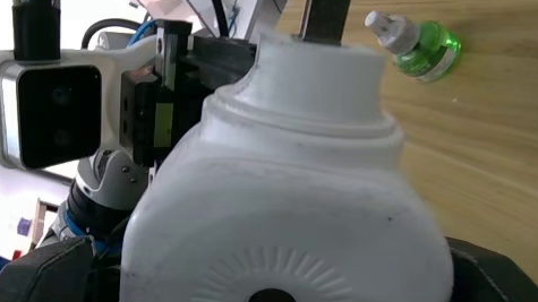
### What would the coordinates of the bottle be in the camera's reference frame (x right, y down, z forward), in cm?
(17.2, -12.0, 34.4)

